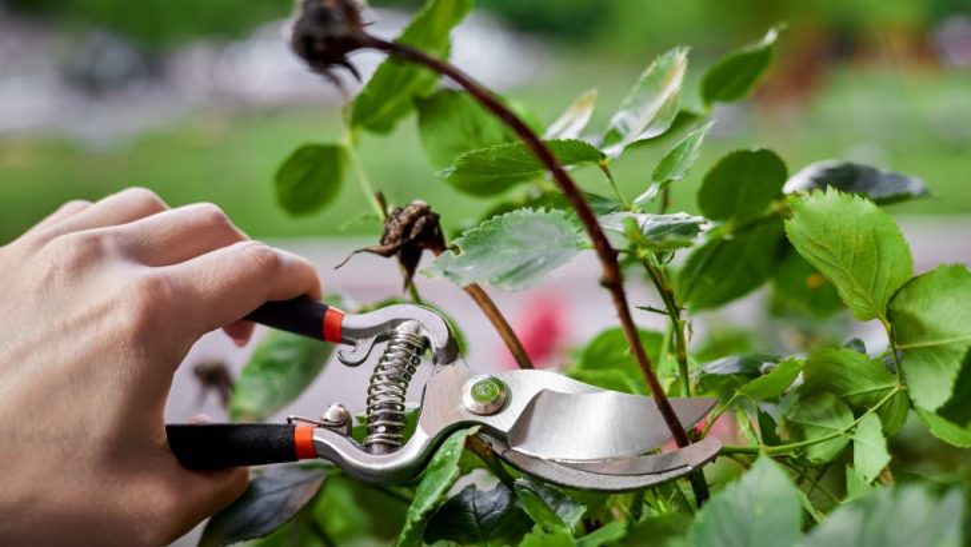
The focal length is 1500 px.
| farther object (the black rubber handle grip at pixel 231,444 | the spot at 711,86) | the spot at 711,86 |
| viewer distance to the metal spring at pixel 392,388 | 42.8 centimeters |
| the green leaf at pixel 512,166 depth (from camera) | 40.4 centimeters |
| distance camera to the pruning shears | 43.0 centimeters |
